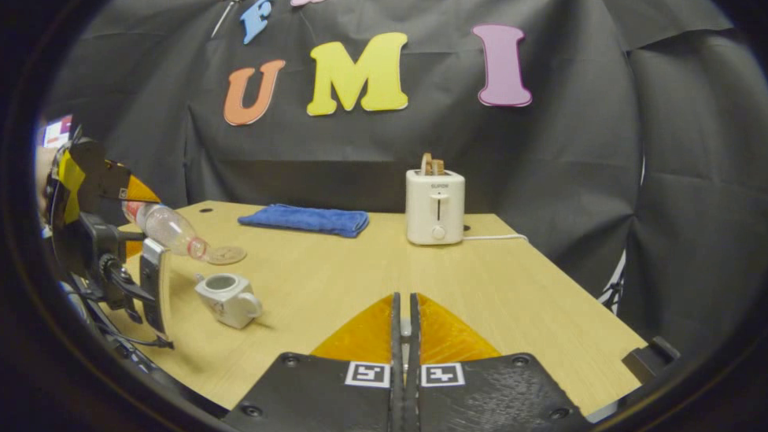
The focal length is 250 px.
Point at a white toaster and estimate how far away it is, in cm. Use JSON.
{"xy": [436, 191], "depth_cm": 49.1}
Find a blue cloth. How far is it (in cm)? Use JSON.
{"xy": [341, 223], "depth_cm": 59.7}
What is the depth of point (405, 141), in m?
0.70
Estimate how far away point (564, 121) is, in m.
0.58
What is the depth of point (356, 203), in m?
0.76
